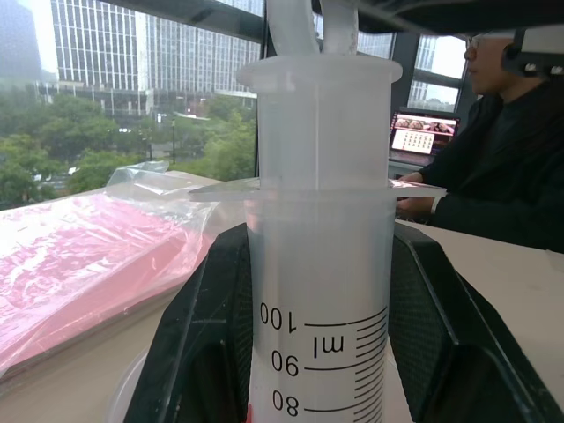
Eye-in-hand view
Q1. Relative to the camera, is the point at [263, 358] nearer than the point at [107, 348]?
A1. Yes

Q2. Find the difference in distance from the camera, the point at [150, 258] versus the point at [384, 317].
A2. Around 8.8 inches, I think.

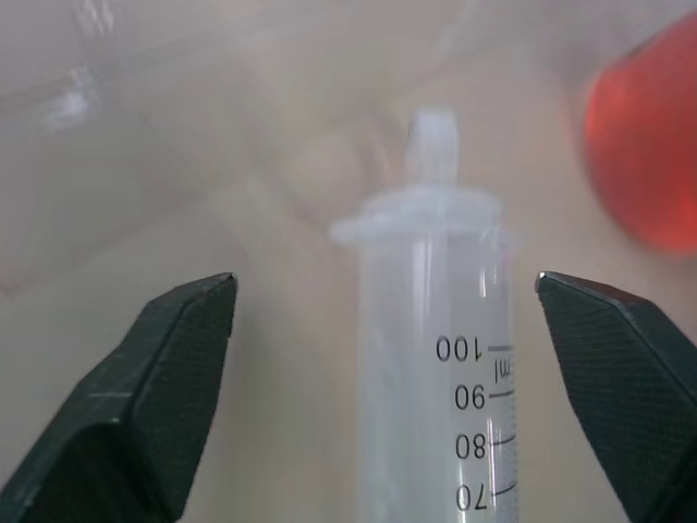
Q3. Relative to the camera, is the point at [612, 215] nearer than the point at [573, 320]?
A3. No

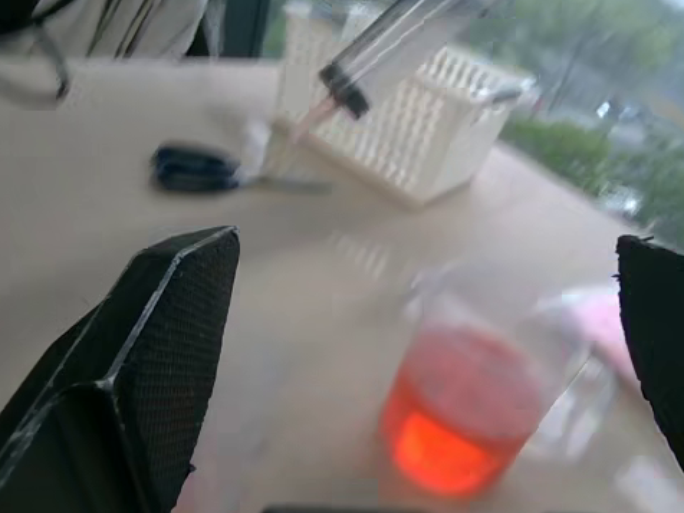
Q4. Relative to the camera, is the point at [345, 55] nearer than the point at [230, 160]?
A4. Yes

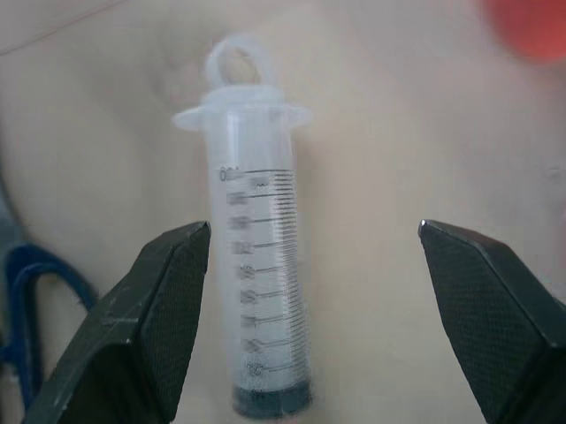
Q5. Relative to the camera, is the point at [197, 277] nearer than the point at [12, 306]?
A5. Yes

